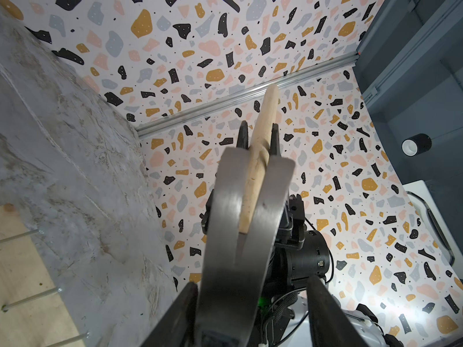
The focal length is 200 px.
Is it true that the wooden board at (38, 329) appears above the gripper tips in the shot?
No.

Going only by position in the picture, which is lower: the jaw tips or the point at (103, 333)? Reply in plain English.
In the picture, the point at (103, 333) appears lower than the jaw tips.

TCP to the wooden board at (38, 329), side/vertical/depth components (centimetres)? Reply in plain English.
Approximately 20 centimeters to the left, 11 centimeters down and 4 centimeters forward.

